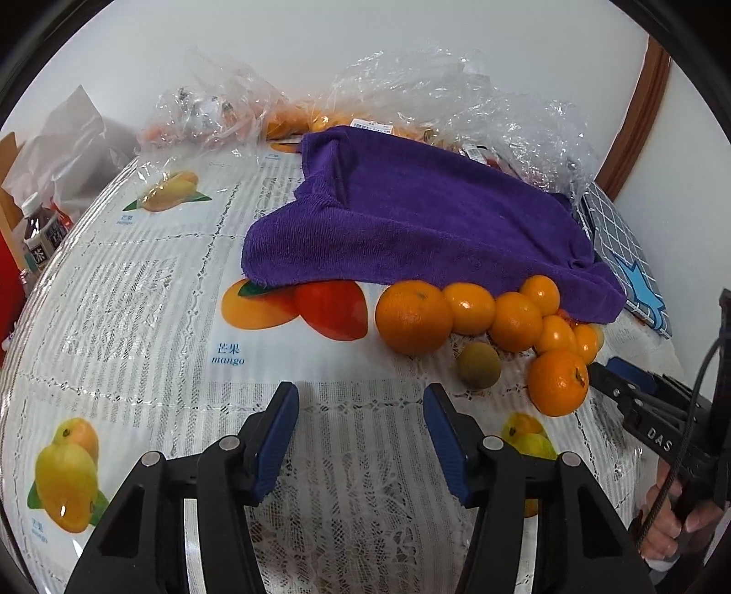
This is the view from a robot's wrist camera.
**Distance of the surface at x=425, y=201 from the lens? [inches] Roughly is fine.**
10 inches

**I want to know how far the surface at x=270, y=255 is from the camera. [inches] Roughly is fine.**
6 inches

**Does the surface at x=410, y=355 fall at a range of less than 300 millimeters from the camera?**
yes

